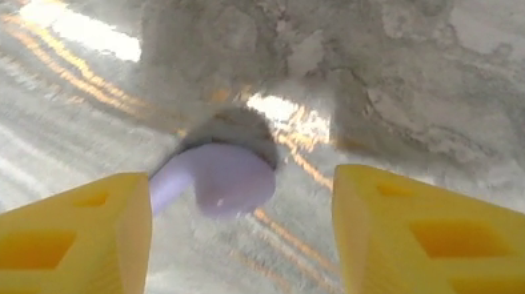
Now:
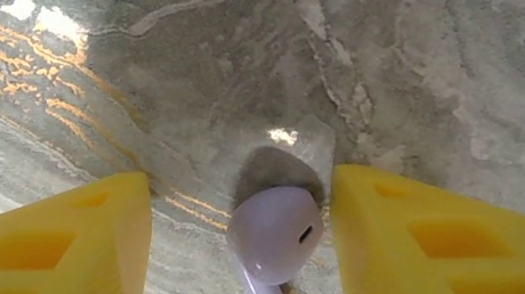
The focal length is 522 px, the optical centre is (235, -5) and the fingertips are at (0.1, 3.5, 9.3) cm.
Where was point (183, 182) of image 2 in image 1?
[128, 86]
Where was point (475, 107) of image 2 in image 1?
out of view
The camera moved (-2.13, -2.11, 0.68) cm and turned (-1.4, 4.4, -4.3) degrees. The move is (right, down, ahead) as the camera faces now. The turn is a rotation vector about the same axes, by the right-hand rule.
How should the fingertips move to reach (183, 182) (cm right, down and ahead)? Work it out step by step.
Same point in image 1: (128, 86)
Lens distortion: small
With the camera's turn undone = (128, 86) rotated by (1.4, -4.4, 4.3) degrees = (80, 65)
Parallax in y = 65 - 182 = -117 px
Pixels from centre = 65 - (-5) = 70 px
Depth = (focal length * move down - pixels from centre * move ahead) / parallax = (522 * (-2.11) - 70 * 0.68) / (-117) = (-1101.42 - 47.6) / (-117) = -1149.02 / (-117) = 9.8 cm
Right of the camera = (x - centre x) * depth / focal length = (183 - 235) * 9.8 / 522 = -1.0 cm
Down from the camera = (y - centre y) * depth / focal length = (182 - (-5)) * 9.8 / 522 = 3.5 cm
Offset = (right, down, depth) - fingertips = (-1.0, 3.5, 9.8) - (0.1, 3.5, 9.3) = (-1.1, 0.0, 0.5) cm
Between the fingers? yes
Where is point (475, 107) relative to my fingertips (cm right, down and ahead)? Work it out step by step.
Same point in image 1: out of view, so can't triangulate
Estimated depth: about 8.6 cm
Right of the camera = (x - centre x) * depth / focal length = (475 - 235) * 8.6 / 522 = 4.0 cm
Down from the camera = (y - centre y) * depth / focal length = (107 - (-5)) * 8.6 / 522 = 1.8 cm
Offset = (right, down, depth) - fingertips = (4.0, 1.8, 8.6) - (0.1, 3.5, 9.3) = (3.9, -1.7, -0.7) cm
Between the fingers? maybe
